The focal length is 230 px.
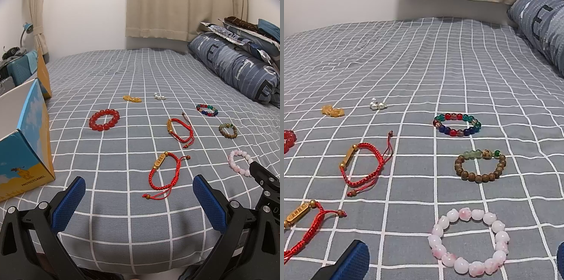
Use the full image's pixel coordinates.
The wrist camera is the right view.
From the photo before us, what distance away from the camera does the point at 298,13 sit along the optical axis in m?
1.113

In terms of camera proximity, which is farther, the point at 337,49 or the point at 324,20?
the point at 324,20

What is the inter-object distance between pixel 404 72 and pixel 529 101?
1.061ft

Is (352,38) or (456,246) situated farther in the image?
(352,38)

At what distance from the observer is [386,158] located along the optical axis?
28.3cm

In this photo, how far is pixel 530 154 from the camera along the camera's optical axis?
28.3cm

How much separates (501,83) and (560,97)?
143 millimetres

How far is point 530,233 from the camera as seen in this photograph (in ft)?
0.605

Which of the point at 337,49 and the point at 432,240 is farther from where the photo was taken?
the point at 337,49

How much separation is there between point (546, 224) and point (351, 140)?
0.868 ft

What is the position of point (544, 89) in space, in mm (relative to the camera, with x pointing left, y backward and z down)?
(-280, -499, -132)

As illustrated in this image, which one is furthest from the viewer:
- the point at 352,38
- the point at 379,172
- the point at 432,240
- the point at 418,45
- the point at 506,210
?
the point at 352,38

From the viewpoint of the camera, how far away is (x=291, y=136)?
1.067 ft

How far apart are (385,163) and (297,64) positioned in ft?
2.523

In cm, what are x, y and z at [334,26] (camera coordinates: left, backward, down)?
(51.3, -112.3, -63.8)

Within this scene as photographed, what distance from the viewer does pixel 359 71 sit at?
61.8cm

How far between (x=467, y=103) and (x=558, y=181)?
0.702 ft

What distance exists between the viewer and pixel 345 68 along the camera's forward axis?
0.660 m

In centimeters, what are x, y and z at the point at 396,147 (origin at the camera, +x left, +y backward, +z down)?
(3.5, -29.8, 1.0)

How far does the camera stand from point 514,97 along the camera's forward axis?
437 mm

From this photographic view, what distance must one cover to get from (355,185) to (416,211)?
0.248ft

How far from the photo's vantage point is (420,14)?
1.129 meters

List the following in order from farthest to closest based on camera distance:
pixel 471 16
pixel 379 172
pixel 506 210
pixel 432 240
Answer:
pixel 471 16
pixel 379 172
pixel 506 210
pixel 432 240
